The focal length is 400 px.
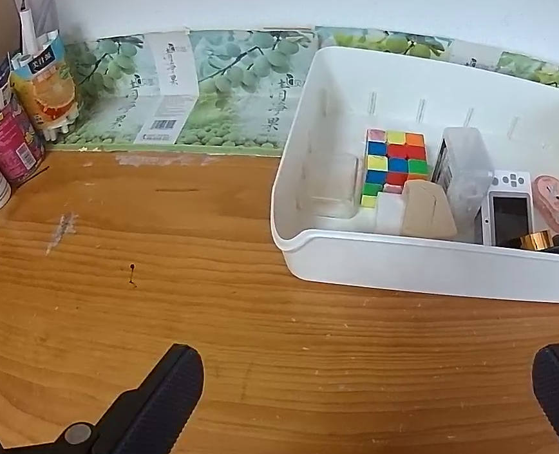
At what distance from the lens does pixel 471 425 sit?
0.242m

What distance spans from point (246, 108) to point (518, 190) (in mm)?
320

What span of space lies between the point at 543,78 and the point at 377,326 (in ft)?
1.150

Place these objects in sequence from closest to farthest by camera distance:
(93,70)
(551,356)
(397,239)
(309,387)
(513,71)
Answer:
1. (551,356)
2. (397,239)
3. (309,387)
4. (513,71)
5. (93,70)

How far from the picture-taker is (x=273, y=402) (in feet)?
0.891

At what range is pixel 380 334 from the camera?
294 millimetres

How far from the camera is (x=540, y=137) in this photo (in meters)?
0.394

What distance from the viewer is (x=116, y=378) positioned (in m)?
0.289

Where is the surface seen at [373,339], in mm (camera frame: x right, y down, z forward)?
(71, 88, 293)

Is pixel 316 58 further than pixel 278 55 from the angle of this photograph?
No

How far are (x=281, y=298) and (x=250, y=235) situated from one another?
0.069 metres

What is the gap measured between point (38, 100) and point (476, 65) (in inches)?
20.75

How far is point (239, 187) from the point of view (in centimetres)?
39.3

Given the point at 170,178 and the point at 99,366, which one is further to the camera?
the point at 170,178

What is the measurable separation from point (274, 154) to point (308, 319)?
18.6 centimetres

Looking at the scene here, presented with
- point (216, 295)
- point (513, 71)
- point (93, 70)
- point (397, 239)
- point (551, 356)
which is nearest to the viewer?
point (551, 356)

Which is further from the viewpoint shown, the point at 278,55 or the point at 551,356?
the point at 278,55

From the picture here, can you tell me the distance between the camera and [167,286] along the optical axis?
1.102ft

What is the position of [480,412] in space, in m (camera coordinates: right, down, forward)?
(0.146, 0.142, 0.247)

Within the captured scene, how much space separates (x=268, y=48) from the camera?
0.421 metres

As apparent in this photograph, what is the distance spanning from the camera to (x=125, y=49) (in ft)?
1.462

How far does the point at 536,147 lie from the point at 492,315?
0.810 feet

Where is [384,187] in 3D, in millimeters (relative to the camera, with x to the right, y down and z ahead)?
(91, -35, 335)
